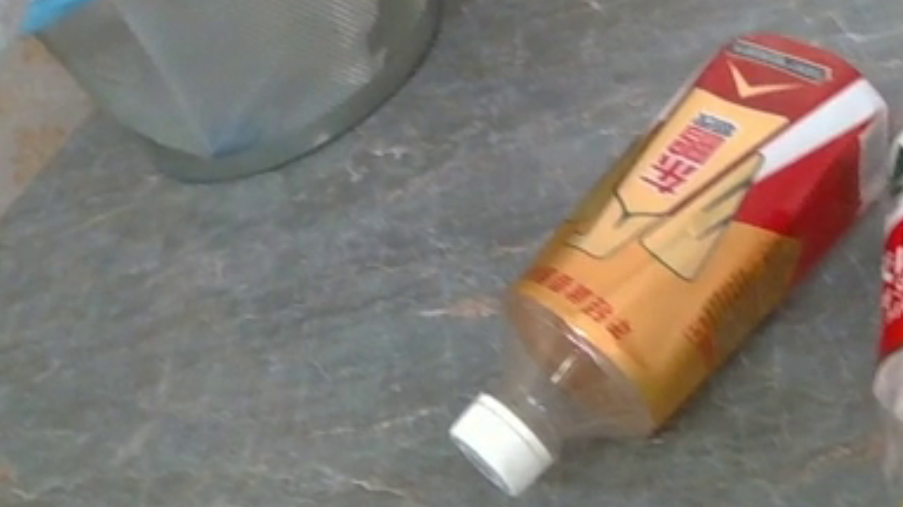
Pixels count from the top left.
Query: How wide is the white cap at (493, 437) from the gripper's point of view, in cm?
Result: 2.0 centimetres.
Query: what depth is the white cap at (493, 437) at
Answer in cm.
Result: 28.1 centimetres.
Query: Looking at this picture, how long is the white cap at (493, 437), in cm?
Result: 2.9 centimetres.
